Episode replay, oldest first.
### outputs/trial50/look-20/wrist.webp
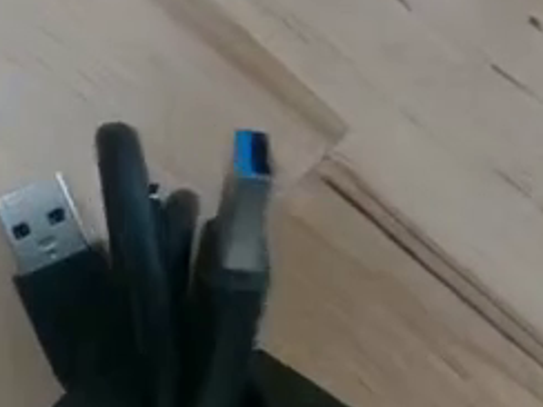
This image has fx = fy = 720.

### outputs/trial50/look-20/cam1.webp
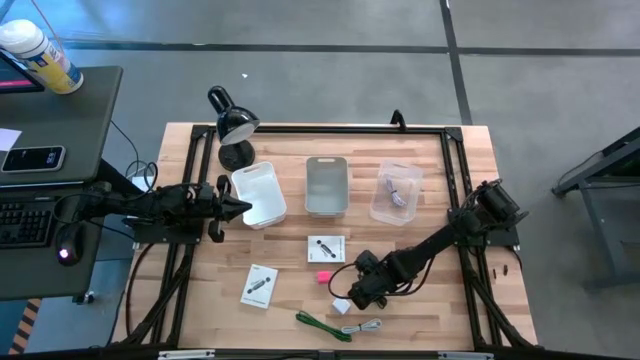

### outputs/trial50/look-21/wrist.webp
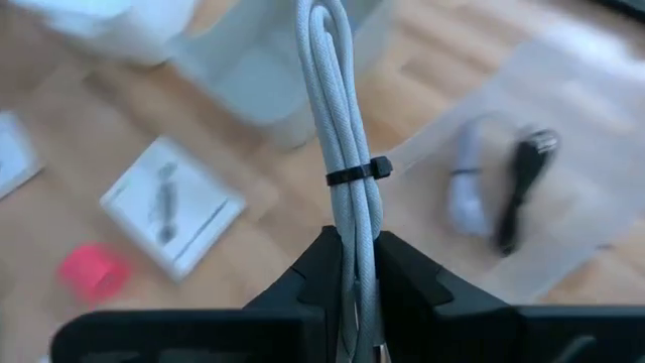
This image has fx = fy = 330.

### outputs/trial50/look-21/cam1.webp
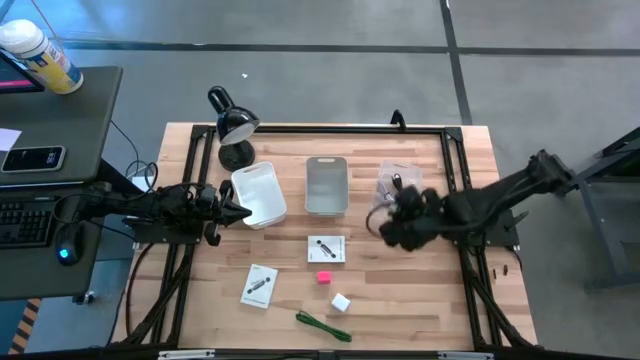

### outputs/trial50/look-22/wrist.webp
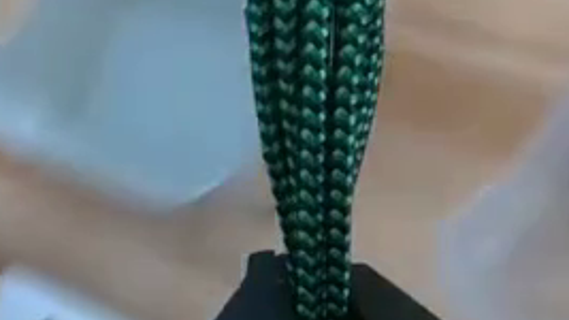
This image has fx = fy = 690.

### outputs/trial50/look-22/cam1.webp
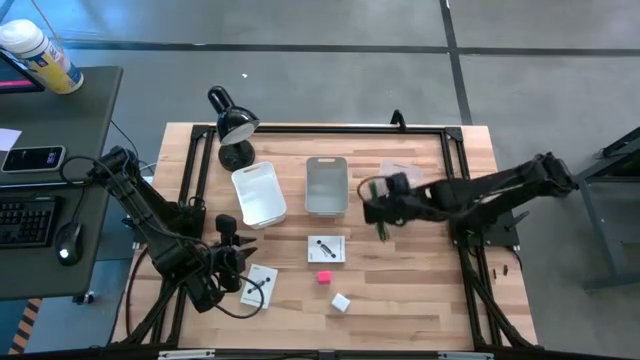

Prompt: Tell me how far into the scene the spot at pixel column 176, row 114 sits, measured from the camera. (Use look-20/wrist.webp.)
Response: 111 millimetres.

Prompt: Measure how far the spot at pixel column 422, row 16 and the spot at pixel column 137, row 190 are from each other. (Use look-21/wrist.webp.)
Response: 353 millimetres.

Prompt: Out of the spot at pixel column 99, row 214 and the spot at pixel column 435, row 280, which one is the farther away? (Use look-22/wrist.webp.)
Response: The spot at pixel column 99, row 214.

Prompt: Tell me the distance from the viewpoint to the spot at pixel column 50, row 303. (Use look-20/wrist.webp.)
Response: 110 millimetres.

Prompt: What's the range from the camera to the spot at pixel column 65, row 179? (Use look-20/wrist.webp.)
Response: 112 millimetres.

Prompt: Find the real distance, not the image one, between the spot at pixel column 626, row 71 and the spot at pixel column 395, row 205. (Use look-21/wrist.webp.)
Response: 273 millimetres.

